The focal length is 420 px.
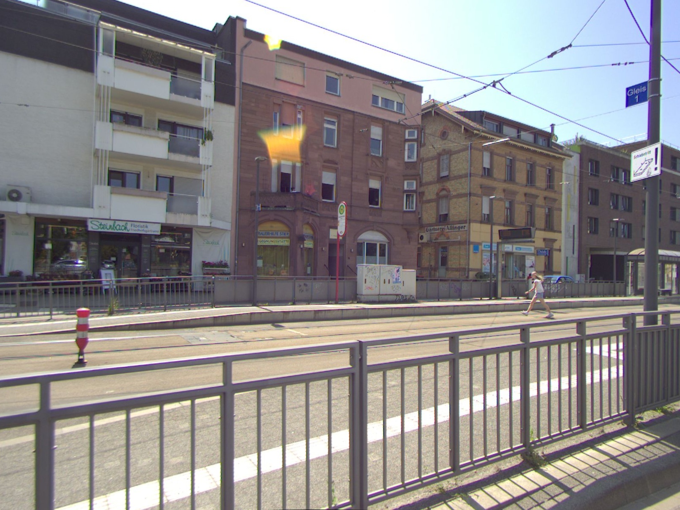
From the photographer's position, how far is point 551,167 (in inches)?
1625

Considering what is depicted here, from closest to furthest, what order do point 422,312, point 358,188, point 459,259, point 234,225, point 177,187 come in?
point 422,312 < point 177,187 < point 234,225 < point 358,188 < point 459,259

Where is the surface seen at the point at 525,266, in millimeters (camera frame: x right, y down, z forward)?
(16745, 1019, 38756)

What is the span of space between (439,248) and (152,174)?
26.9 metres

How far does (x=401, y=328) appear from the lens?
10475mm

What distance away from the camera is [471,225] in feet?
114

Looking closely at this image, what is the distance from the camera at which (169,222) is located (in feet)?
70.1

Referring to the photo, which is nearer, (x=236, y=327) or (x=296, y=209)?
(x=236, y=327)

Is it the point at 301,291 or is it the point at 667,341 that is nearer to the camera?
the point at 667,341

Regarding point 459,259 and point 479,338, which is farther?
point 459,259

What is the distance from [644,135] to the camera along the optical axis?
4334 millimetres

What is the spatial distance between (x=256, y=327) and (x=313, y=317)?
243cm

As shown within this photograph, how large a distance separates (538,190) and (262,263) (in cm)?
2845

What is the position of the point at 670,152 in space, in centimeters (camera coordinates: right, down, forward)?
(4257, -1271, 5623)

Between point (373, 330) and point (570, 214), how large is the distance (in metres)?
40.7

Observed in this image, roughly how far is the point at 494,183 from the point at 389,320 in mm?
28033

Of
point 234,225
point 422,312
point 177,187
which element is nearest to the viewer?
point 422,312

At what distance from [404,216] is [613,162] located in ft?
105

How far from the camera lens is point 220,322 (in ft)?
34.2

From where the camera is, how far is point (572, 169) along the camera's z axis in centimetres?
4375

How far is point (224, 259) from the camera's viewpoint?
22.9 metres

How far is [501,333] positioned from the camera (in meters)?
10.3

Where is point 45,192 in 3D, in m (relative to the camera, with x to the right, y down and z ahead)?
(-13.31, -2.72, 18.33)
